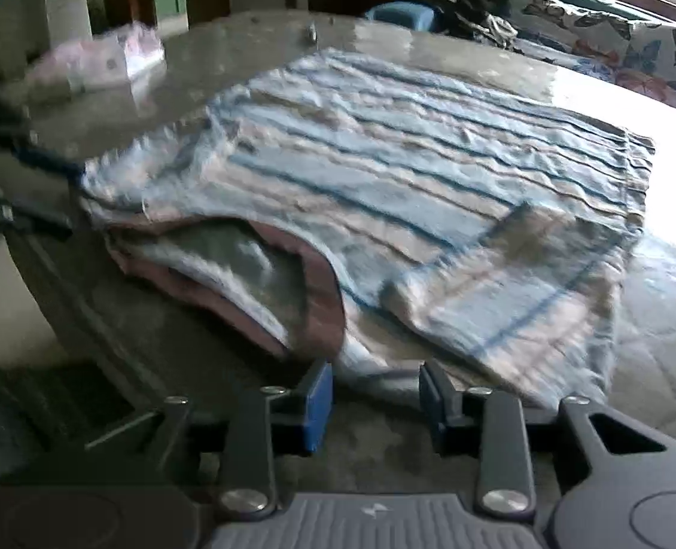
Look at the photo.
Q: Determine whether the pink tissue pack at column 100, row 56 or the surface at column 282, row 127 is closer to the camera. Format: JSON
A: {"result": "surface at column 282, row 127"}
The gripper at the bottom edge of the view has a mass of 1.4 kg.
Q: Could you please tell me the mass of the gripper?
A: The gripper has a mass of 1.4 kg.
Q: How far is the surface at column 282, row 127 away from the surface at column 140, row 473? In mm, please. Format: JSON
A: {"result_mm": 360}
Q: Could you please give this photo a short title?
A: Striped garment on a table
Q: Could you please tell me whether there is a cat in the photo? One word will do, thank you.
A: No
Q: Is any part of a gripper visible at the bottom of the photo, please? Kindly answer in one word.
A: Yes
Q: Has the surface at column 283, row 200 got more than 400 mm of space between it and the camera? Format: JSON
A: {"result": false}
